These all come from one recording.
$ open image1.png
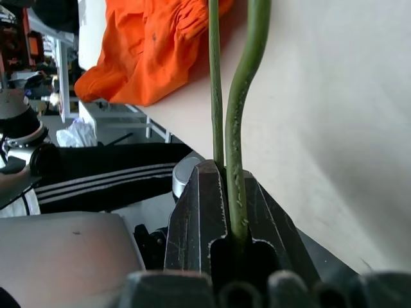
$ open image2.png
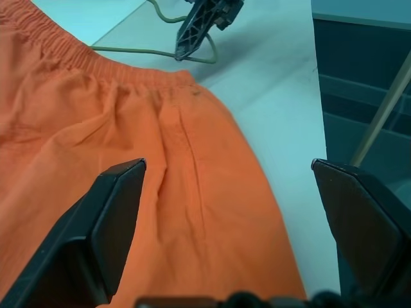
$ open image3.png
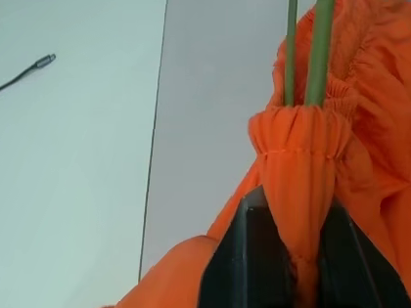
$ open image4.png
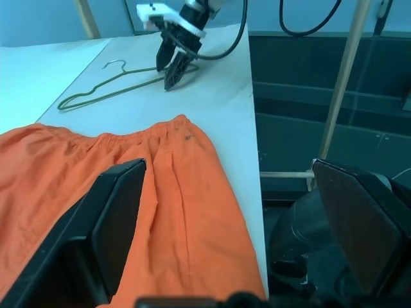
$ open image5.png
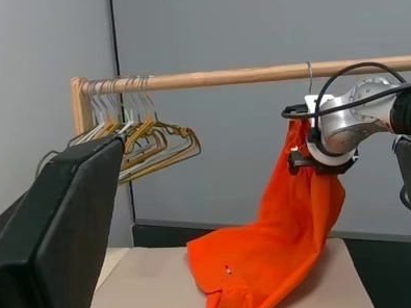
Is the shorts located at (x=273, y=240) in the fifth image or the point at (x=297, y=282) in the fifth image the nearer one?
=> the point at (x=297, y=282) in the fifth image
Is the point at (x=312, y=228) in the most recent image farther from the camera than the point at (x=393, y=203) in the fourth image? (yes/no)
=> yes
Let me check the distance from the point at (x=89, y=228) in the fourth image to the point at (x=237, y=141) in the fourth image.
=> approx. 28.8 cm
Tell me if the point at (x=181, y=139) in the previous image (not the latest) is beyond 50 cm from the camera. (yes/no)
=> no
